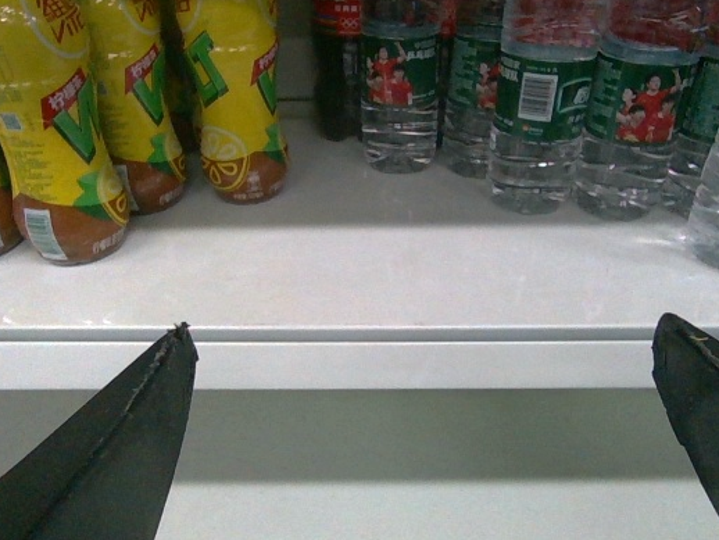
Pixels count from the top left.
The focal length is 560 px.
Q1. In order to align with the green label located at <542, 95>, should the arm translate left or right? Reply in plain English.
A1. Right, that's it.

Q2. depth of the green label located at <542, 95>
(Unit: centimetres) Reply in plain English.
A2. Depth: 36.9 centimetres.

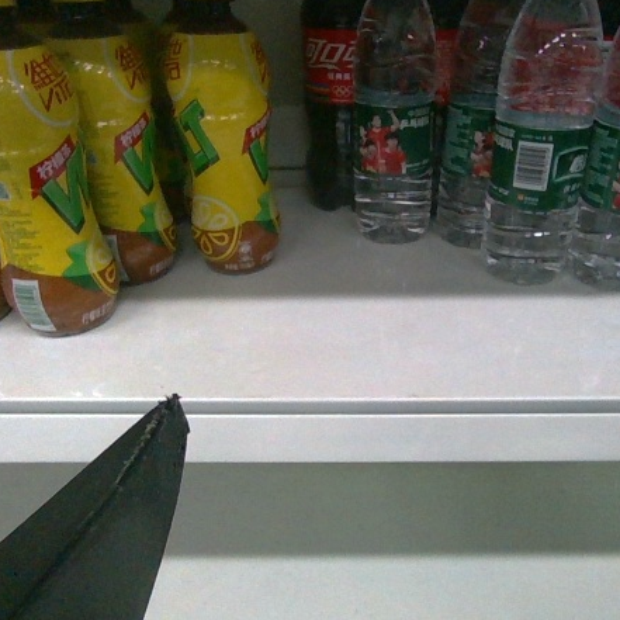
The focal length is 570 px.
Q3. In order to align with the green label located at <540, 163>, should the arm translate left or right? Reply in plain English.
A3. Right, that's it.

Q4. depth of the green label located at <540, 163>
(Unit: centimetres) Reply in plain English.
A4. Depth: 36.8 centimetres.

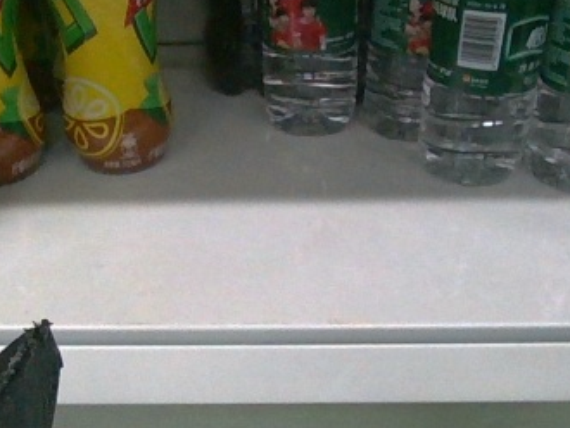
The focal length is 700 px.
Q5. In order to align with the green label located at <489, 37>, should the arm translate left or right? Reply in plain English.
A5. Right, that's it.

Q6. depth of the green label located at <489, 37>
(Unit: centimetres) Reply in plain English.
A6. Depth: 37.0 centimetres.

